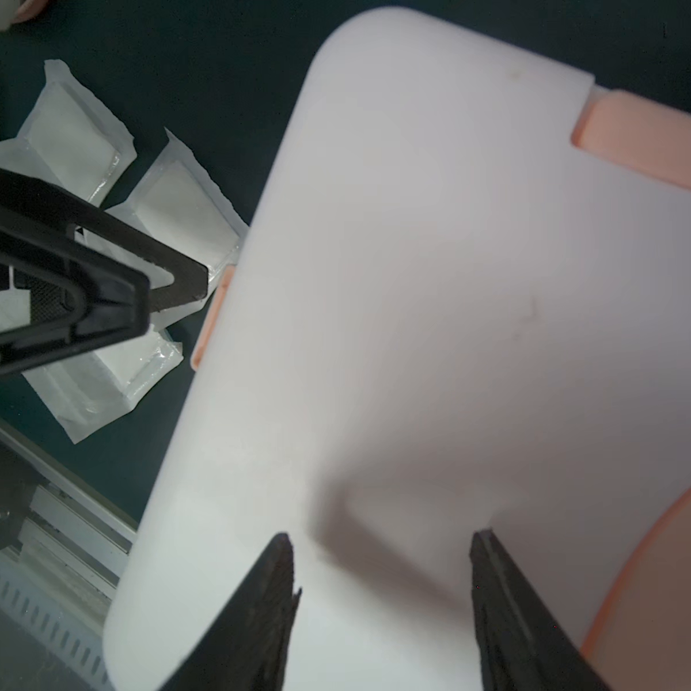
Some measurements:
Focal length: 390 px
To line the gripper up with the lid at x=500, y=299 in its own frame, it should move 3.2 cm to the right and 5.2 cm up.
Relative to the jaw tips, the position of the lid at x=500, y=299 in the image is higher.
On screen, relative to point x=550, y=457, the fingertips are lower.
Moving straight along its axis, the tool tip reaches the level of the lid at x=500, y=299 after 3.1 cm.
